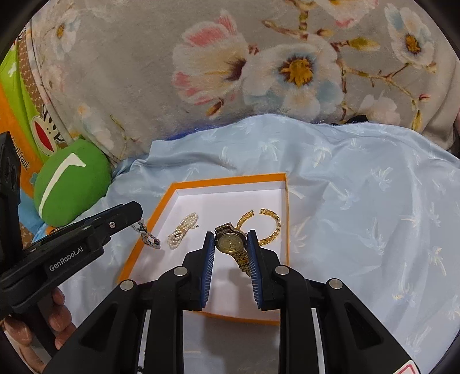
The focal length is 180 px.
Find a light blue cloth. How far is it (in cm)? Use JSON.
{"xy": [374, 209], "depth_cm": 18.8}
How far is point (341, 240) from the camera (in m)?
0.182
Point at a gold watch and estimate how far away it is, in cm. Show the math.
Position in the image: (230, 239)
Endpoints: (230, 255), (246, 237)
Size in pixels = √((246 − 230)² + (255 − 237)²) = 24 px
True size ≈ 1.7 cm
Depth = focal length × true size ÷ size in pixels = 180 × 1.7 ÷ 24 = 12.8 cm
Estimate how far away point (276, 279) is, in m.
0.075
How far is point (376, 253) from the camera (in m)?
0.150
